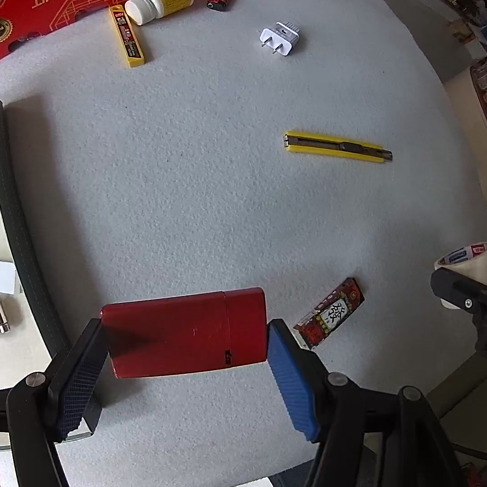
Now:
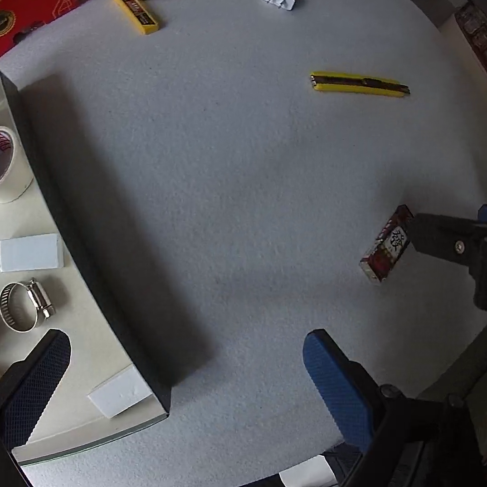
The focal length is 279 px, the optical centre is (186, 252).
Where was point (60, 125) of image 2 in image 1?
[34, 154]
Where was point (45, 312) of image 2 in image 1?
[0, 328]
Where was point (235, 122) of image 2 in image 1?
[195, 178]
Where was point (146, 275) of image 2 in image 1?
[89, 312]
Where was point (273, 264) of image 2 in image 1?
hidden
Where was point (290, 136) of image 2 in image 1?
[248, 198]
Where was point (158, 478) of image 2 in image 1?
[86, 481]
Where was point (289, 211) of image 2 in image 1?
[229, 272]
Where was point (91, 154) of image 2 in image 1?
[56, 190]
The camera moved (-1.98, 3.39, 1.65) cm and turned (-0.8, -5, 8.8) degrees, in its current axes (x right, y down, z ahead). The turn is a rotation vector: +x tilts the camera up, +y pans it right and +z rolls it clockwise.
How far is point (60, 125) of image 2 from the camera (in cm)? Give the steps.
In image 1: (34, 154)
Lens distortion: too large to triangulate
Estimated depth ≈ 18.0 cm
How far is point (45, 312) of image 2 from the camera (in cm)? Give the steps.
In image 1: (0, 328)
Lens distortion: too large to triangulate
Estimated depth ≈ 16.1 cm
